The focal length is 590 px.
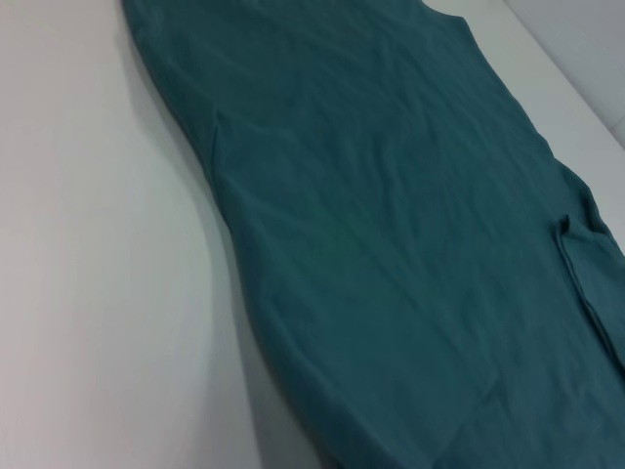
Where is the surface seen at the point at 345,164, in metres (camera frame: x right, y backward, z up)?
(0.026, -0.395, 0.049)

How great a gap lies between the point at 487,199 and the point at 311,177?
20.7cm

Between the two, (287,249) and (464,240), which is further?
(464,240)

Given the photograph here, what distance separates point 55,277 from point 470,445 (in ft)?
0.68

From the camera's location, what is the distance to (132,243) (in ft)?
0.82

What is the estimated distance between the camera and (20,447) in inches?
6.93

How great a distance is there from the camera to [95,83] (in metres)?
0.30

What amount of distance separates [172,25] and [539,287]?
1.041 ft

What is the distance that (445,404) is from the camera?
0.30 meters

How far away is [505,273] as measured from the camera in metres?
0.43

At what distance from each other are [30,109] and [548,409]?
0.32 meters

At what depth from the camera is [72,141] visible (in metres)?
0.27

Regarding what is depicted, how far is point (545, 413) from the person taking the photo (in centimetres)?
34.9

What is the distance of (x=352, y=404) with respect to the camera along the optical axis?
262mm

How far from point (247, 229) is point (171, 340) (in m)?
0.08

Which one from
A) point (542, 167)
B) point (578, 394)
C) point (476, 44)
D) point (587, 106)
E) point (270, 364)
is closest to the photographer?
point (270, 364)

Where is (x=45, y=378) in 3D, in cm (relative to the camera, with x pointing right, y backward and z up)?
(-8.4, -19.3, -4.5)

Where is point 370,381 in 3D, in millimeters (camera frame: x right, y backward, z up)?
(30, -278, -67)

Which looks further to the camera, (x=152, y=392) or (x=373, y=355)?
(x=373, y=355)

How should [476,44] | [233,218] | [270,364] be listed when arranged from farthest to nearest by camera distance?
1. [476,44]
2. [233,218]
3. [270,364]

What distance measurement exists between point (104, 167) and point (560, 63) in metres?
1.06

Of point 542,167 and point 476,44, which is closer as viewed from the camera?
point 542,167

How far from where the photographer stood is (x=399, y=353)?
0.997 ft
